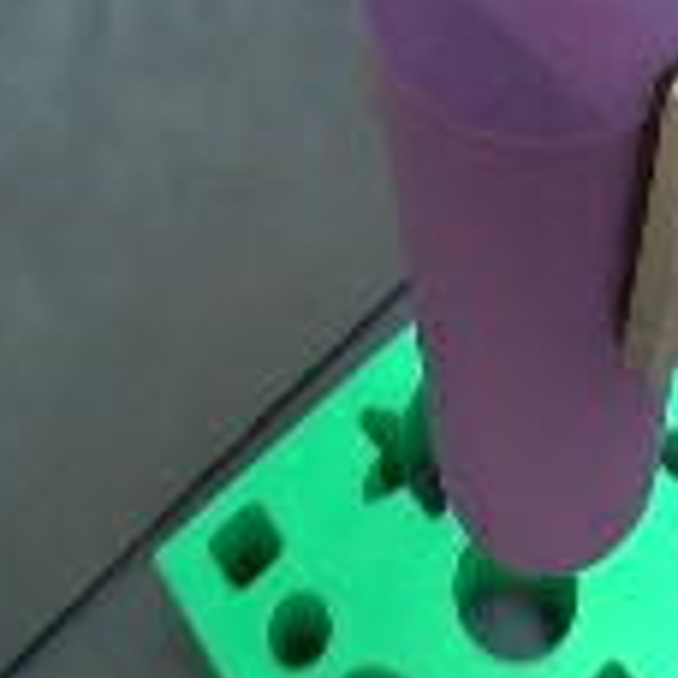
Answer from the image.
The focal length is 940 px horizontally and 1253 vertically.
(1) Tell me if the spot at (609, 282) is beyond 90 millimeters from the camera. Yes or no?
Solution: yes
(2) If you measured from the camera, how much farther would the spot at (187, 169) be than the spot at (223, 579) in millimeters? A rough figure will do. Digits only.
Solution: 62
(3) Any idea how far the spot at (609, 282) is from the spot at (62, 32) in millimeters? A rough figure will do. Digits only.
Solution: 366
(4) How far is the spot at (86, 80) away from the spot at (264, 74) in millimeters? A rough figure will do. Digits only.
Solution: 86
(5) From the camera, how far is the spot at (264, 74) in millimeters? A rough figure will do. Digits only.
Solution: 481
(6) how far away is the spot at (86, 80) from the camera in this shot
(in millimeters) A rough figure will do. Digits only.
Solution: 444
